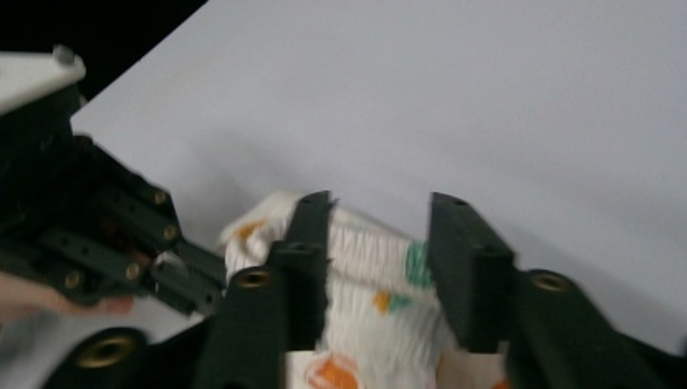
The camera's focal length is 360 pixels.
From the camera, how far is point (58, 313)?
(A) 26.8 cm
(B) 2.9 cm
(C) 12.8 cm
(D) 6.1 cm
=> A
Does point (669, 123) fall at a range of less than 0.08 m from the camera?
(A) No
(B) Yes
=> A
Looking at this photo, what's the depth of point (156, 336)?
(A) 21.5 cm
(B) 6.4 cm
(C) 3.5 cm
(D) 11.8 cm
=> A
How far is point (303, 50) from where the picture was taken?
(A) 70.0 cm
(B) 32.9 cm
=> B
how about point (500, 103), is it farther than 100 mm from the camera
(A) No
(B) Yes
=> B
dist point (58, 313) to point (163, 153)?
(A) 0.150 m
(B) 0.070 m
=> A
